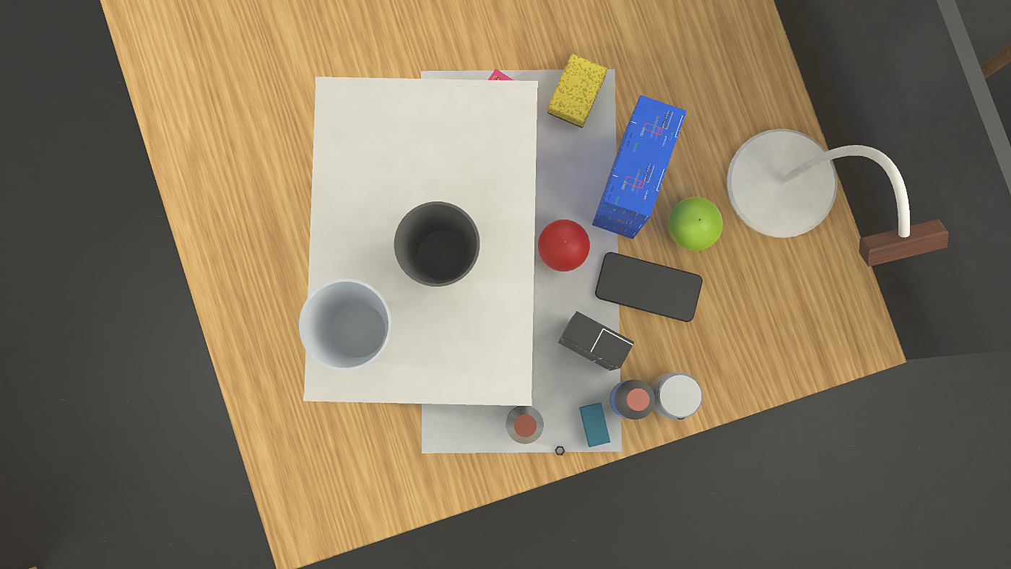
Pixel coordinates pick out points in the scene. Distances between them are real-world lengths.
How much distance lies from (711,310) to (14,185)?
1.59 m

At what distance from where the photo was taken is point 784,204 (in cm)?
171.0

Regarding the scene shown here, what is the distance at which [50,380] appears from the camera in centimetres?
247.7

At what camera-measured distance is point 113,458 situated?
96.88 inches

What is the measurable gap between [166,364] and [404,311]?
139.7 cm

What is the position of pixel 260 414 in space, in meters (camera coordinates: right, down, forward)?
(-0.355, 0.188, 1.702)

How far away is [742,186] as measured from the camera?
171.2cm

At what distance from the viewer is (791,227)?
1.71 metres

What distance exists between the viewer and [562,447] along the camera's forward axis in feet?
5.54

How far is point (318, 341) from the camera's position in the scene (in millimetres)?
1169

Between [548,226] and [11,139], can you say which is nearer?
[548,226]

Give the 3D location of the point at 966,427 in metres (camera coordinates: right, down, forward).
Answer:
(0.964, 0.298, 2.459)

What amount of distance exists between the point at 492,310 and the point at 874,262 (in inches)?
16.75

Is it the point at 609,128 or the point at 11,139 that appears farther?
the point at 11,139

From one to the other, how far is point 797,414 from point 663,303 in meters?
0.88

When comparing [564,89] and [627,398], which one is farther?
[564,89]

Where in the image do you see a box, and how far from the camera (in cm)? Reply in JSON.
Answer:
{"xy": [596, 341], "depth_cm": 154.1}

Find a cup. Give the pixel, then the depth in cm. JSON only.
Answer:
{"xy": [345, 324], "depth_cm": 122.5}

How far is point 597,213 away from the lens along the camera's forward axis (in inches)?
63.54
